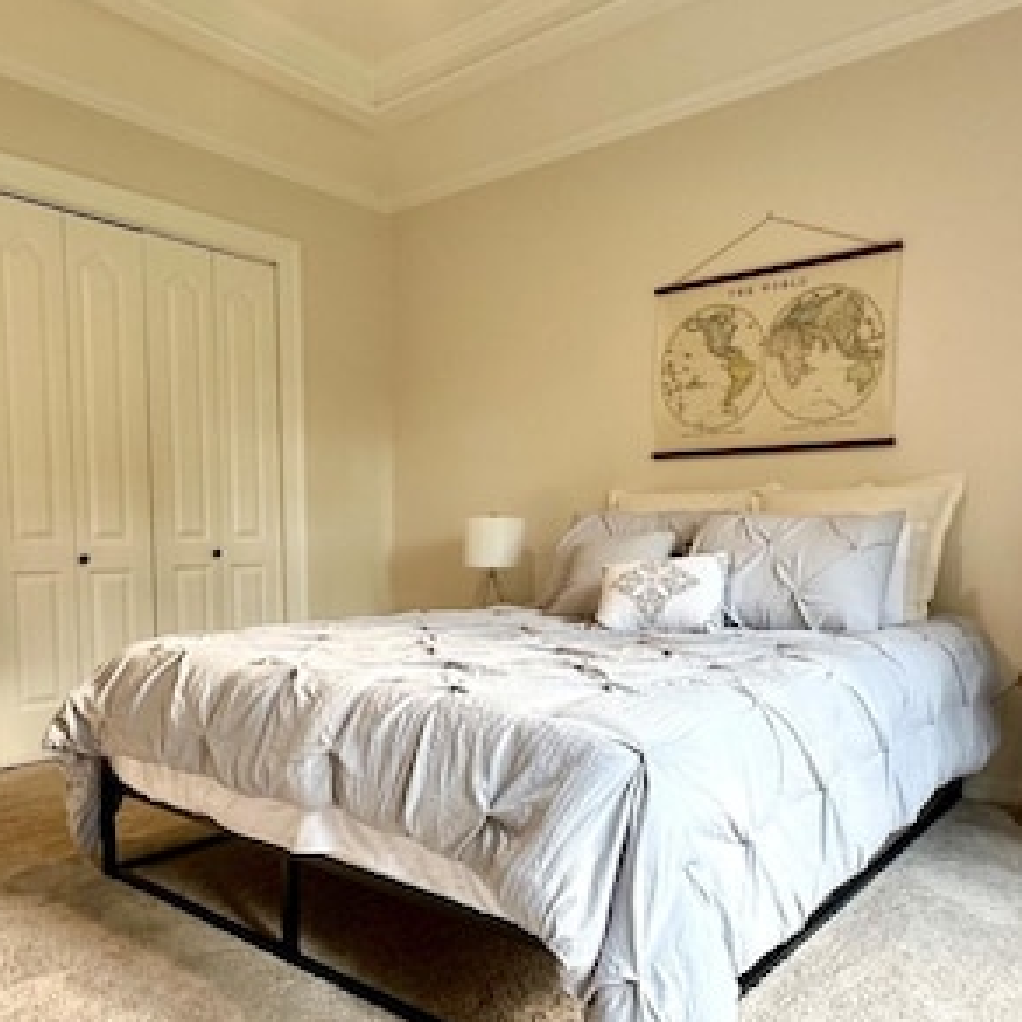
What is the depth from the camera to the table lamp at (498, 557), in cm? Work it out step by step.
Edge pixels: (494, 513), (494, 604)
Actual size across the view ≈ 41.5 cm
Apparent size = 604 - 513 = 91 px
Focal length ≈ 900 px
Distance = focal length · actual size / apparent size = 900 · 41.5 / 91 = 410.4 cm
